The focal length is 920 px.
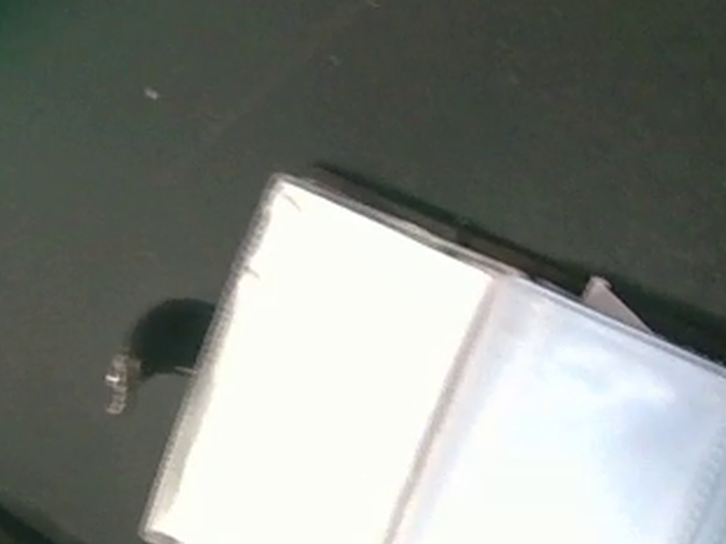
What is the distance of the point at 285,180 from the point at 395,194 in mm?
25

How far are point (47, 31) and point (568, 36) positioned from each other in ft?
0.70

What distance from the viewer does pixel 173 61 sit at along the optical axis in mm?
282

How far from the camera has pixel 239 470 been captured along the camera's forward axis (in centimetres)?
21.4

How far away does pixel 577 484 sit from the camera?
158 mm

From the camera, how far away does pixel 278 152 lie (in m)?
0.24

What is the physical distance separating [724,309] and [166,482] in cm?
13.3

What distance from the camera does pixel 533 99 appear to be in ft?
0.63

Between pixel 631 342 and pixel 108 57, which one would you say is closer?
pixel 631 342

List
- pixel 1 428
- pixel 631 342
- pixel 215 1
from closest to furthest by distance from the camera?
pixel 631 342, pixel 215 1, pixel 1 428

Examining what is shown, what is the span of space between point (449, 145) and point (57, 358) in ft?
0.53

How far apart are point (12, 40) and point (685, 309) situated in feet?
0.92

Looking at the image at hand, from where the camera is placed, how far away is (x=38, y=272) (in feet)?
1.04

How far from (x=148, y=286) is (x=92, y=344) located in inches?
1.25

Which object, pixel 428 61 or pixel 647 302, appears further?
pixel 428 61

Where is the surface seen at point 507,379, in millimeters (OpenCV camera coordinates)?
(28, 21, 173)

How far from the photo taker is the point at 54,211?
1.038ft

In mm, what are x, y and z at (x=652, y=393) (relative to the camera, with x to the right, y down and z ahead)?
(49, 20, 151)

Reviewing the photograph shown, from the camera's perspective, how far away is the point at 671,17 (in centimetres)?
17.3

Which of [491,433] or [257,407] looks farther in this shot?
[257,407]

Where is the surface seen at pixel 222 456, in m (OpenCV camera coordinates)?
(-0.033, 0.044, 0.216)

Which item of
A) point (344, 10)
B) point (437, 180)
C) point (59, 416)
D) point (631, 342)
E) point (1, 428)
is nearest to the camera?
point (631, 342)

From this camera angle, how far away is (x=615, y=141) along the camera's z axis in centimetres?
17.7
